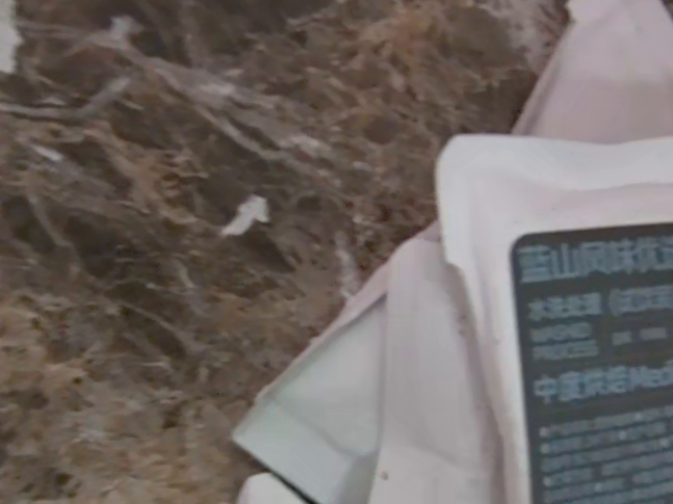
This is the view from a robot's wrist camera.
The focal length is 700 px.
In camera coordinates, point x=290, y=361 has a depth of 147 mm.
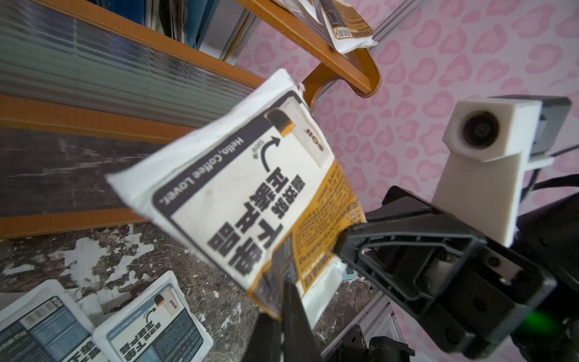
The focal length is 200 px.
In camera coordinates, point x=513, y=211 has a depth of 113 mm.
